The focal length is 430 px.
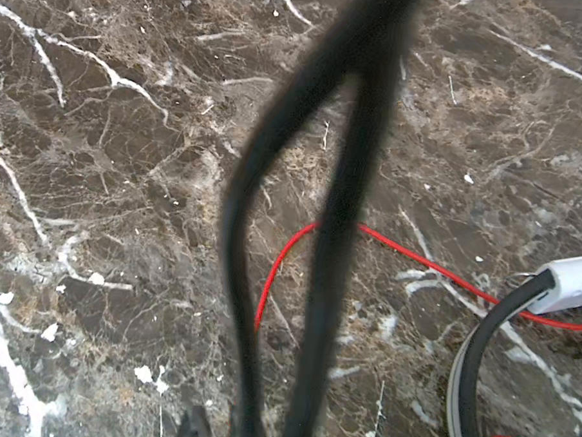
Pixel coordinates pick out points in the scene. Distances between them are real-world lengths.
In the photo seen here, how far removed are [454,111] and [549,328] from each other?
15.4 centimetres

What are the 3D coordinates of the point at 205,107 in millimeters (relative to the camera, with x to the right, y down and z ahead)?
(-69, -83, 331)

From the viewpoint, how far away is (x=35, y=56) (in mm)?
331

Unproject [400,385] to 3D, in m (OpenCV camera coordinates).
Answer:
(0.059, 0.087, 0.269)

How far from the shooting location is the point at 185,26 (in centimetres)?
36.4

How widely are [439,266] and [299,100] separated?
25.4cm

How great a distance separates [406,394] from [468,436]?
1.56 inches

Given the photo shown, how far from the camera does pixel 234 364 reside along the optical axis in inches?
10.18

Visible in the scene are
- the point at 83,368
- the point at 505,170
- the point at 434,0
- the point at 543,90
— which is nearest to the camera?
the point at 83,368

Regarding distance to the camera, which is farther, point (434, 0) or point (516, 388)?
point (434, 0)

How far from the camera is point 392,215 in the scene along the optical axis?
12.32 inches

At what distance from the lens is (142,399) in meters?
0.24

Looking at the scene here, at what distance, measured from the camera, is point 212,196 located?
0.30m

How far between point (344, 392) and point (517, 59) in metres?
0.30

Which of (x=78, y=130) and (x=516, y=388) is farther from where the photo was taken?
(x=78, y=130)

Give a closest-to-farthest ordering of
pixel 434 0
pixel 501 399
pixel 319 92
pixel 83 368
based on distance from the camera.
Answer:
pixel 319 92 → pixel 83 368 → pixel 501 399 → pixel 434 0

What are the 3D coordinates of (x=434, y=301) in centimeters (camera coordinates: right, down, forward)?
(8.5, 4.7, 29.2)

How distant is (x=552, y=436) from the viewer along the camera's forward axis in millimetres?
271

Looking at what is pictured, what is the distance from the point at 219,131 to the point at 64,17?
0.19 meters

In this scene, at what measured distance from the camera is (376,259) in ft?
0.98

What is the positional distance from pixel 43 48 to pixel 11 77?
0.04 m

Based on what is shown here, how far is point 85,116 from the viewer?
0.31 meters

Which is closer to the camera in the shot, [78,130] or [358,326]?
[358,326]
